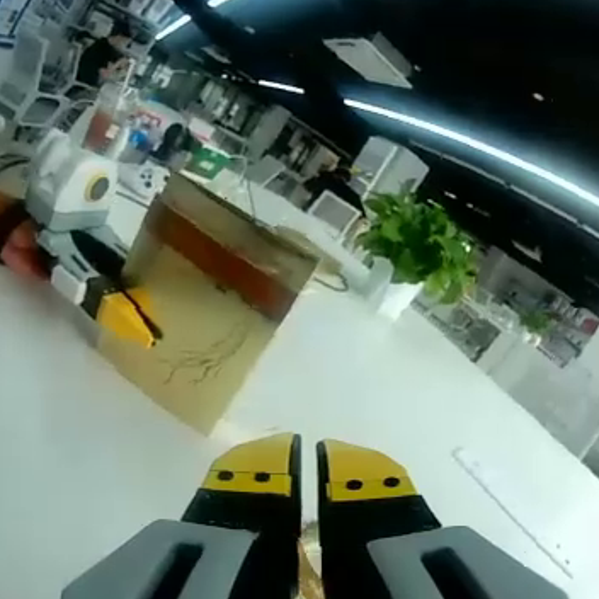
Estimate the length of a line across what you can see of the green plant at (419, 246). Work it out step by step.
True span ≈ 34.1 cm
Edges: (373, 197), (463, 292)
Apparent span = sqrt((463 - 373)^2 + (292 - 197)^2) = 131 px
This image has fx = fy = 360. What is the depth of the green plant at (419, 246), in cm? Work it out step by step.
Depth = focal length * true span / apparent span = 360 * 34.1 / 131 = 93.7 cm
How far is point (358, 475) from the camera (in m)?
0.085
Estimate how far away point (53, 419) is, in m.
0.176
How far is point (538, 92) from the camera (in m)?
2.613
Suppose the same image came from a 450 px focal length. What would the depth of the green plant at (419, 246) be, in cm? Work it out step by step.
Depth = focal length * true span / apparent span = 450 * 34.1 / 131 = 117.1 cm
